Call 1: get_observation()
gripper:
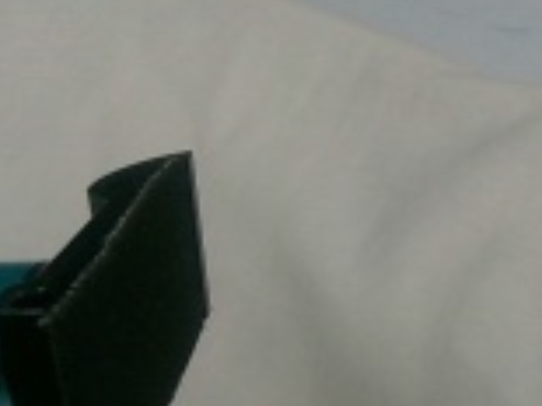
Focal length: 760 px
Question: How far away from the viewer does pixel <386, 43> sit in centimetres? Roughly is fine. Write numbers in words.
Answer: Twenty-five centimetres

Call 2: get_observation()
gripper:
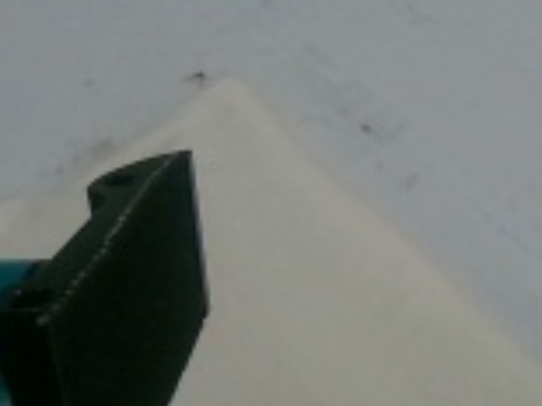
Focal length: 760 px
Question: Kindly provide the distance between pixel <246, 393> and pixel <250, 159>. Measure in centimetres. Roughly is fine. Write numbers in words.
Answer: Ten centimetres

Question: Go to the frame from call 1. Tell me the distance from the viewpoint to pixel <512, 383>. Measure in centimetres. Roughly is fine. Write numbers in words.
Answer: Sixteen centimetres

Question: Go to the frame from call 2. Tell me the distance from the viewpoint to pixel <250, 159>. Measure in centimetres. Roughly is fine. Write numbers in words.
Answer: Twenty-nine centimetres

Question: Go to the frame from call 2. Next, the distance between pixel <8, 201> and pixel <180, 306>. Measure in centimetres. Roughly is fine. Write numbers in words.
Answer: Twenty centimetres

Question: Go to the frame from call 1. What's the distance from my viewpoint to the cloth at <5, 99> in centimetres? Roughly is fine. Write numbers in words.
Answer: Twenty-five centimetres

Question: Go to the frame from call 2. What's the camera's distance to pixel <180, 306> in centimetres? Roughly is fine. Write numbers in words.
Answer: Ten centimetres

